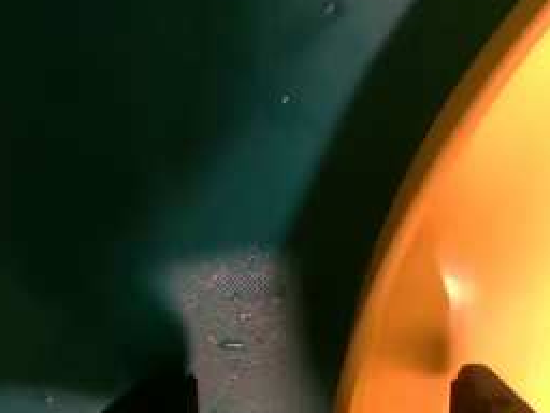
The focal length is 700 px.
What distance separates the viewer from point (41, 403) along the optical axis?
10.0 cm

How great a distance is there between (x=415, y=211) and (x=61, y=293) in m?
0.05

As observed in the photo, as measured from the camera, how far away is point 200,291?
0.10m

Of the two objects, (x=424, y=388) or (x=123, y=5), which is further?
(x=424, y=388)

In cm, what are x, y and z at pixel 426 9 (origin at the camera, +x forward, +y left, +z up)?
(8.2, -1.8, 2.4)

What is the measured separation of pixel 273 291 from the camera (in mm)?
97

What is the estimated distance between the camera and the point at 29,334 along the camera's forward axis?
0.312 ft

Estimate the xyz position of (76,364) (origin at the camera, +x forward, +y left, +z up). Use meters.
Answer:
(0.098, 0.026, -0.021)

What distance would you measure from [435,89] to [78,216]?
47 mm

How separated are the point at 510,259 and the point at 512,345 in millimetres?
15

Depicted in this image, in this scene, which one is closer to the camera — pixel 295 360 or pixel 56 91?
pixel 56 91

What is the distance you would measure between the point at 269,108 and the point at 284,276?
2.4cm

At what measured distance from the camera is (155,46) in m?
0.08

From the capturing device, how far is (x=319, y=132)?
0.09 metres

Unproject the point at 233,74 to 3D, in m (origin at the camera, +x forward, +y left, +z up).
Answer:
(0.083, 0.005, 0.016)

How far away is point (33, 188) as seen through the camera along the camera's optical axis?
0.09 metres

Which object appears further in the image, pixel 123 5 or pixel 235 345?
pixel 235 345

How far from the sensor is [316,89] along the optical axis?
0.279 feet

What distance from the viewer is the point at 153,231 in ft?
0.30

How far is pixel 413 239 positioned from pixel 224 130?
0.03 metres
